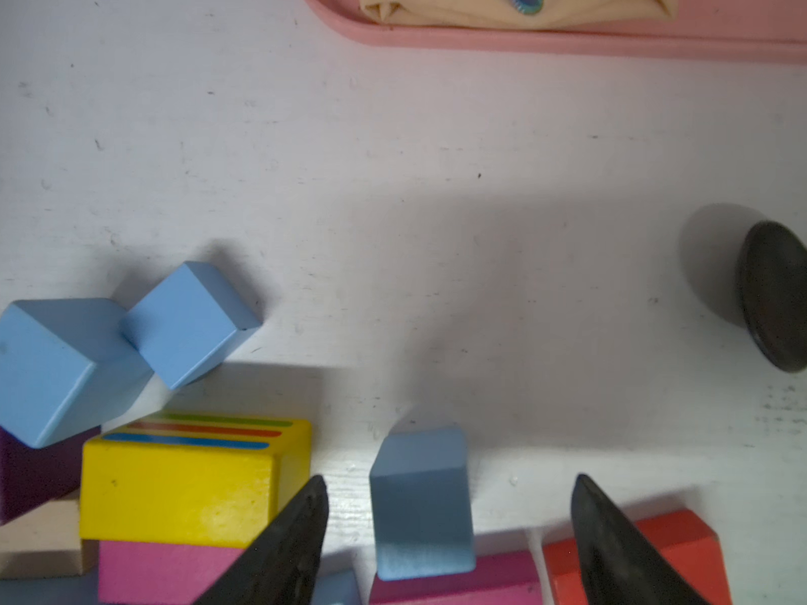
Compared with the fingertips, the black spoon at (778, 298) sits off to the side by 4.5 inches to the right.
